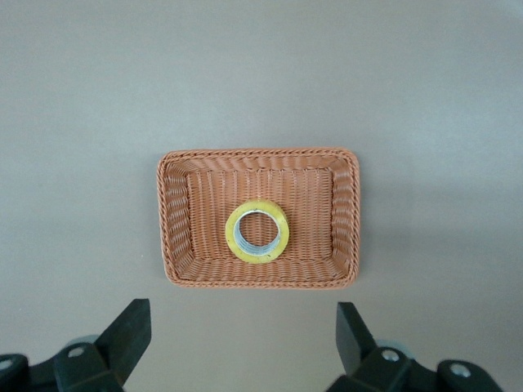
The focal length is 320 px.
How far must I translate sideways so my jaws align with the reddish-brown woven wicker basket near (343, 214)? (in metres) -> 0.150 metres to the right, approximately.
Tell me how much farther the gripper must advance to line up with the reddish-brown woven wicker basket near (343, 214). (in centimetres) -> 39.8 centimetres forward.
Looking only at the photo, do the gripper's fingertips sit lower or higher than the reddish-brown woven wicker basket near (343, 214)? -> The gripper's fingertips are lower in the photo.
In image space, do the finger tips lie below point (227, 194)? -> Yes.
